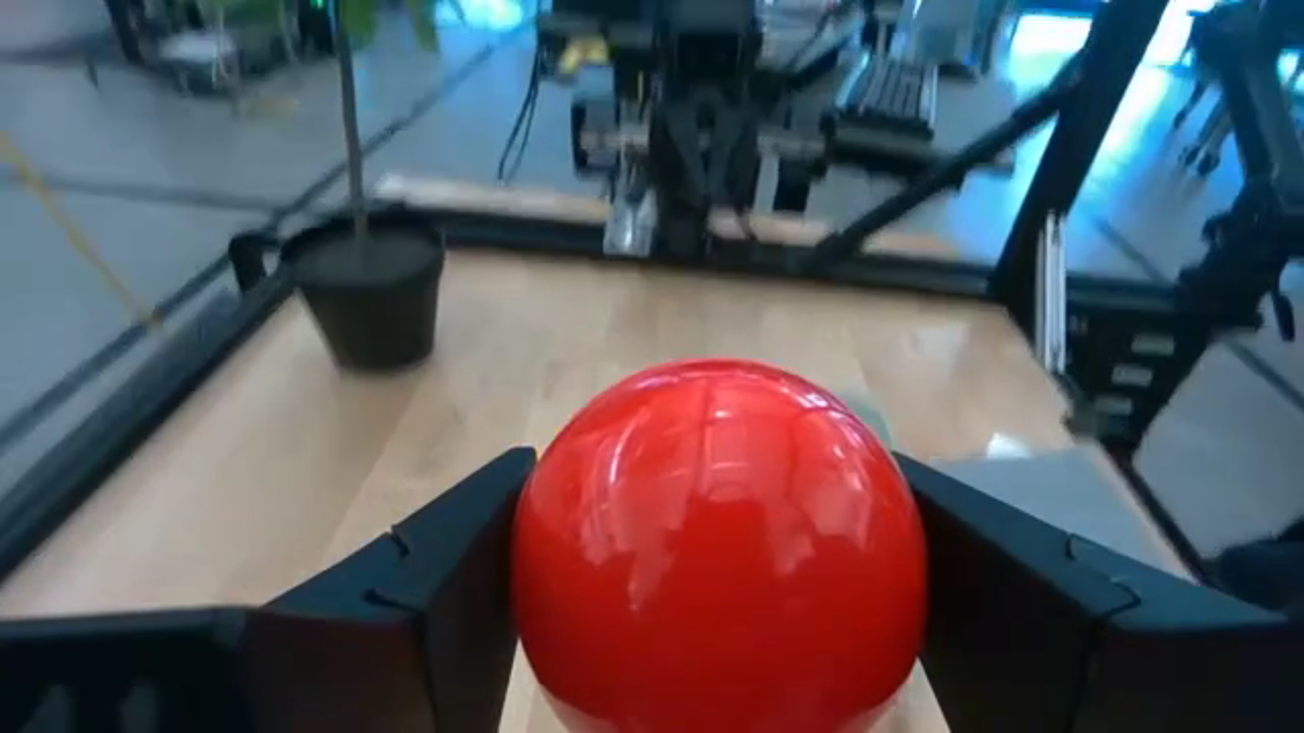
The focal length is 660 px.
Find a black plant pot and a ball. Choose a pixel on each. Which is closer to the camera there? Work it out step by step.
Black plant pot: at (369, 282), depth ≈ 46.2 cm
Ball: at (722, 583), depth ≈ 6.7 cm
Depths: 6.7 < 46.2
Closer to the camera: ball
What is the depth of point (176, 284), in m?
2.167
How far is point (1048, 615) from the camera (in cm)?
6.7
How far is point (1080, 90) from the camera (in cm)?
58.5
